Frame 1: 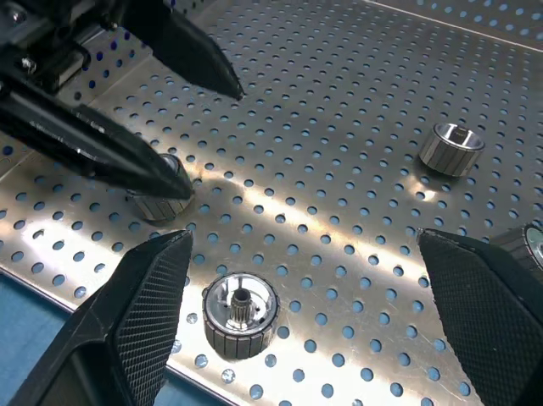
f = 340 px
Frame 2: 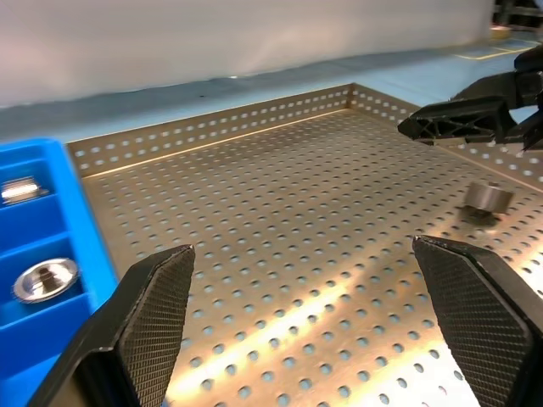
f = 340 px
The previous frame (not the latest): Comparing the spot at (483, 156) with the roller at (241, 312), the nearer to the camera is the roller at (241, 312).
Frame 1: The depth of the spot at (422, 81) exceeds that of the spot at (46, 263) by twelve centimetres.
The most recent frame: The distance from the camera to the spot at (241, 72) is seventy centimetres.
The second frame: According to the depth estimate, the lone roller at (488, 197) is thirty centimetres from the camera.
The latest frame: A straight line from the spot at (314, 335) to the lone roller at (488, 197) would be twenty-one centimetres long.
